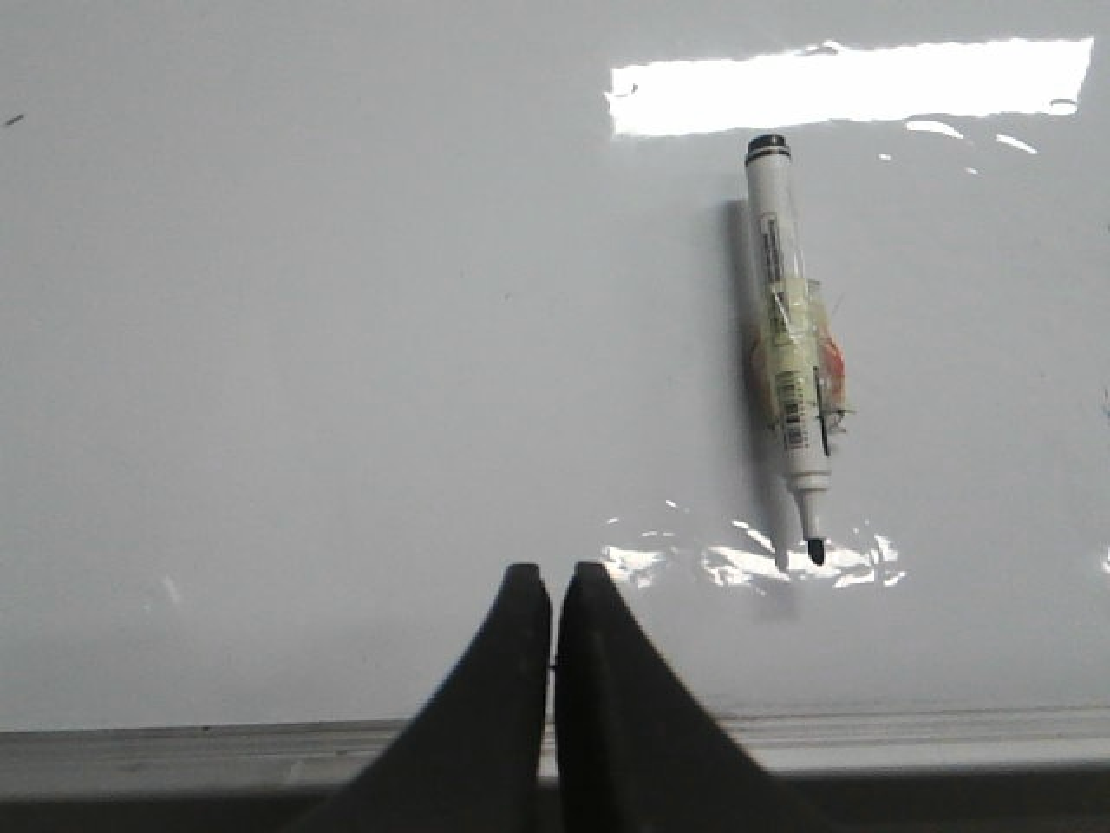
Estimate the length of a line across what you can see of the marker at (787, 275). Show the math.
Real span ≈ 12.0 cm
Endpoints: (766, 137), (823, 502)
Span in the image = sqrt((823 - 766)^2 + (502 - 137)^2) = 369 px
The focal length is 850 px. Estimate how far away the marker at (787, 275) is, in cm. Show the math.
Distance from the camera = focal length * real span / span in the image = 850 * 12.0 / 369 = 27.6 cm
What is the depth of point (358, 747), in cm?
25.3
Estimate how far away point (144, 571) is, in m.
0.266
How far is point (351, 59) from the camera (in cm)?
31.4
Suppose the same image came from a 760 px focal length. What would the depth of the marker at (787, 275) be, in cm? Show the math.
Distance from the camera = focal length * real span / span in the image = 760 * 12.0 / 369 = 24.7 cm
